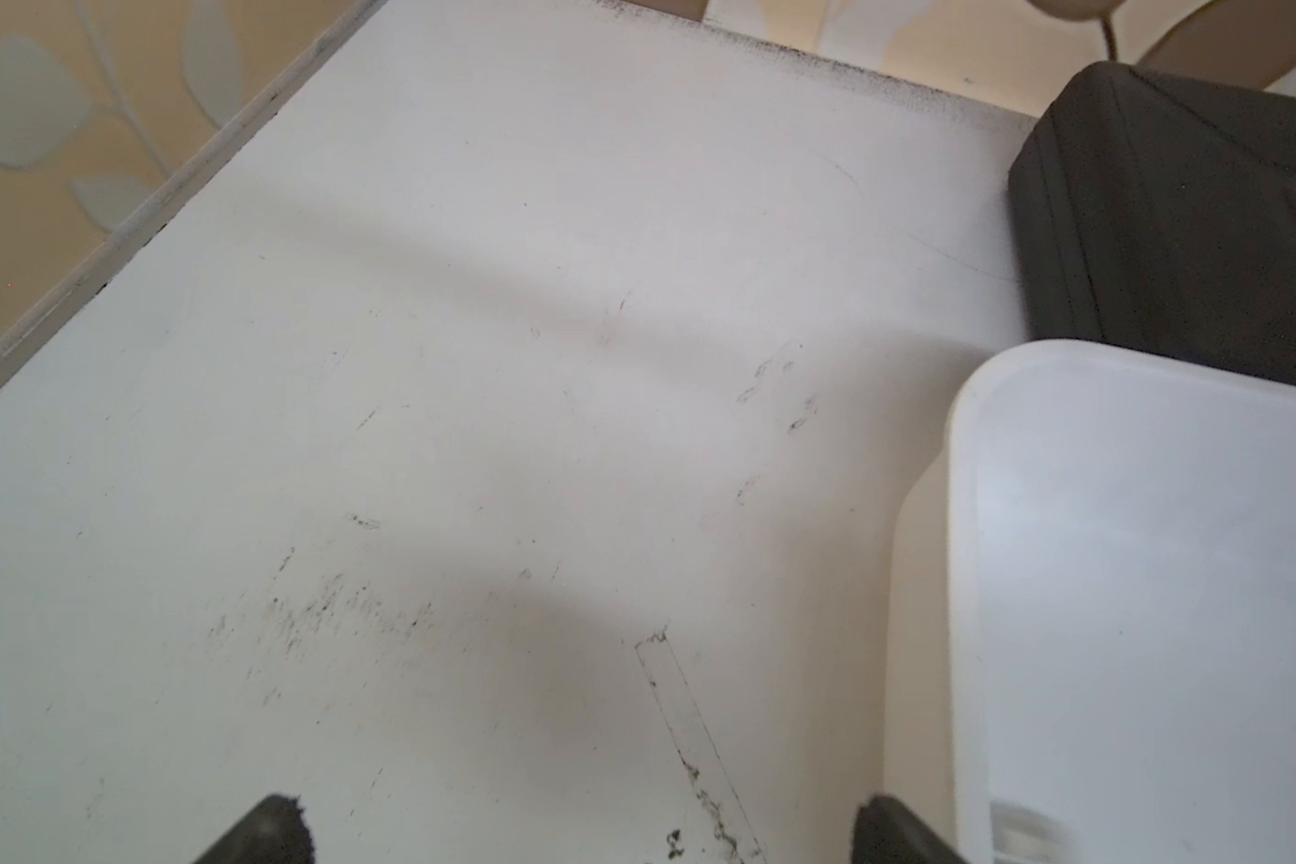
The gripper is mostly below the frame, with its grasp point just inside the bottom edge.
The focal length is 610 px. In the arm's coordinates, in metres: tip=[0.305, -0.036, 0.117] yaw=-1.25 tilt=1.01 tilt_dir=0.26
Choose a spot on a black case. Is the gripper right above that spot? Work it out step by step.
Black case: at (1238, 229)
Going straight down, the gripper lands at: (550, 849)
Error right in the image: about 0.259 m
Error up in the image: about 0.197 m
Image right, in the arm's axes = (cos(yaw), sin(yaw)) = (cos(-1.25), sin(-1.25)) = (0.315, -0.949)
Image up, in the arm's axes = (-sin(yaw), cos(yaw)) = (0.949, 0.315)
Move = error right * image right + error up * image up = 0.259 * (0.315, -0.949) + 0.197 * (0.949, 0.315) = (0.269, -0.184) m
Goal = tip + move = (0.305, -0.036) + (0.269, -0.184) = (0.574, -0.220) m
Distance to move = sqrt(0.269^2 + (-0.184)^2) = 0.326 m
Lined up (within 0.02 m)? 0.326 >= 0.02, so no
